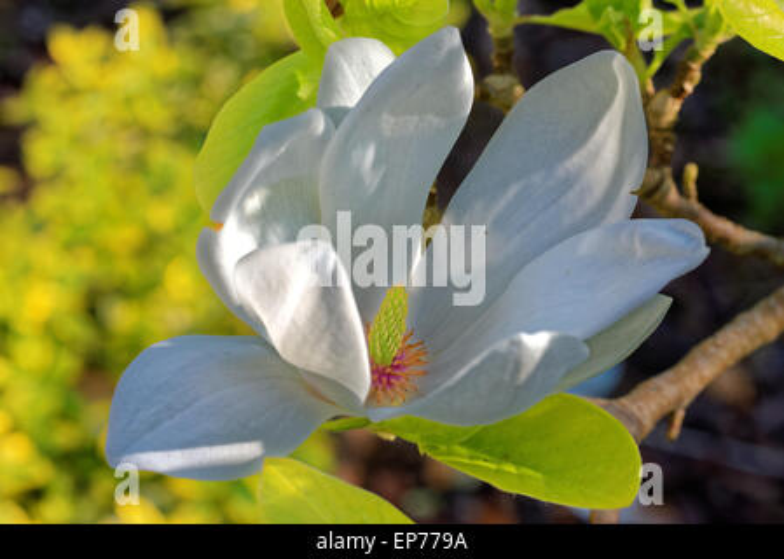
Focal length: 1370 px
is the flower center near [393, 351] further away than 200 mm from cam
(Y/N) Y
Report the depth value at the magnolia petal near [545, 177]. Measure in millimetres. Use a full sentence. In this image, the depth of the magnolia petal near [545, 177] is roughly 362 mm.
Depth of the white magnolia flower near [385, 180] from the viewer? Measure in millimetres. Use a full sentence. The camera's distance to the white magnolia flower near [385, 180] comes out to 364 mm.
I want to know how far the green leaf near [540, 451] is from the camera. Measure in millimetres. Use a full sentence. From the lens, the green leaf near [540, 451] is about 333 mm away.
Range to the point at [144, 413]? Measure in millimetres. Tell me briefly. The camera depth at the point at [144, 413] is 323 mm.
Between the green stamen cone near [388, 327] and the point at [255, 392], which is at greater depth? Use a full sentence. Checking the green stamen cone near [388, 327] against the point at [255, 392], the farther from the camera turns out to be the green stamen cone near [388, 327].
Depth of the point at [194, 442] from the viewer? Measure in millimetres. Use a full sentence. The camera is separated from the point at [194, 442] by 322 mm.
